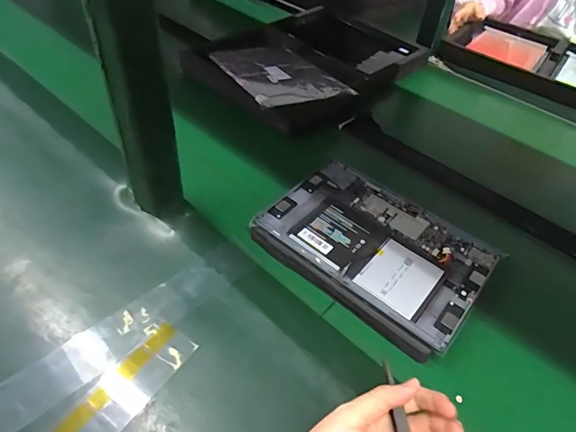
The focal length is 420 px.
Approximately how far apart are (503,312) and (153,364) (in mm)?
1125

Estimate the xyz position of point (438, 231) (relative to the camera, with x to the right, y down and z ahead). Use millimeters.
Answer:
(188, 19, 513)

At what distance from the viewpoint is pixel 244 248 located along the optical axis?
19.25 inches

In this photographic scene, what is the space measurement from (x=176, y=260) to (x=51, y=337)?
0.140m

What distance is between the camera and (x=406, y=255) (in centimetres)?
48.5

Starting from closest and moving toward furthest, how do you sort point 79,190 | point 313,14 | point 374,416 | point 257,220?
point 374,416
point 257,220
point 79,190
point 313,14

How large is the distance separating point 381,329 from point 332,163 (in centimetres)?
24.6

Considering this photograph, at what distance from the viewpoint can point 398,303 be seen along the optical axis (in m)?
0.440

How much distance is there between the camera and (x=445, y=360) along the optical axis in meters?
0.424

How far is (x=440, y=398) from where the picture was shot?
1.046 feet

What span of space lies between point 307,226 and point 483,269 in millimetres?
211

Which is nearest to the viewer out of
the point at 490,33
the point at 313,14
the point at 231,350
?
the point at 231,350

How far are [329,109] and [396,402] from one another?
468 millimetres

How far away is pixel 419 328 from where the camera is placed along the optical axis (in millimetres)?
420

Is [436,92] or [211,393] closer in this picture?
[211,393]

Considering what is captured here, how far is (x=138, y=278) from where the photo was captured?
1.521ft

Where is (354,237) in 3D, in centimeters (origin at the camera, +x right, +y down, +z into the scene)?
(8.0, 2.6, 49.6)

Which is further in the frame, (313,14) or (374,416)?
(313,14)

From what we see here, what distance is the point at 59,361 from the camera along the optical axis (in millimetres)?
408

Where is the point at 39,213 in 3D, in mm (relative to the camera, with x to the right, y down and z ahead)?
(-327, -4, 557)

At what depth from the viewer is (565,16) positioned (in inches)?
39.92

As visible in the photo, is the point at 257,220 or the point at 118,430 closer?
the point at 118,430

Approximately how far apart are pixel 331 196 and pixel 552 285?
911 millimetres
